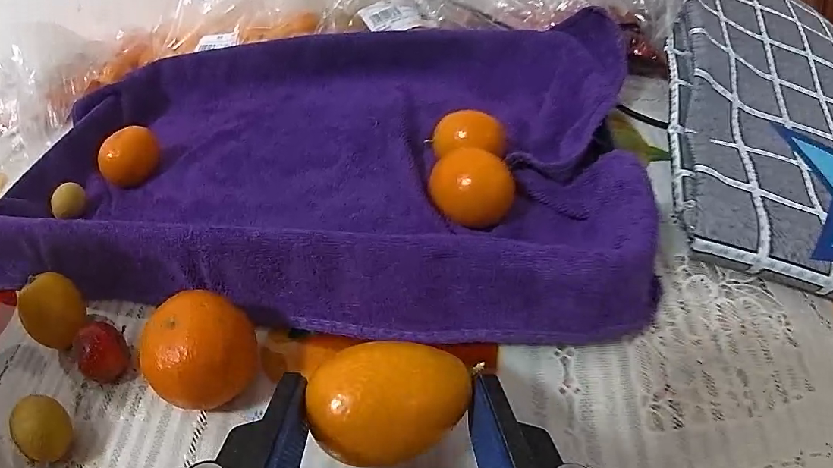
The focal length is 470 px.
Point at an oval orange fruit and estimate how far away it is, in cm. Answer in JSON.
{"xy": [388, 404], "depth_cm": 10.0}
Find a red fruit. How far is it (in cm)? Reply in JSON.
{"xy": [102, 351], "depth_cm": 15.3}
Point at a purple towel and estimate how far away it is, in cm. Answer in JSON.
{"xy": [350, 207], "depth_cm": 20.9}
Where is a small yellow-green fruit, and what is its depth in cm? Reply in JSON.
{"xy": [67, 201], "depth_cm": 22.6}
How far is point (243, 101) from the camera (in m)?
0.314
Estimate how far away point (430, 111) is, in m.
0.262
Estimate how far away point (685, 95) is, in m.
0.213
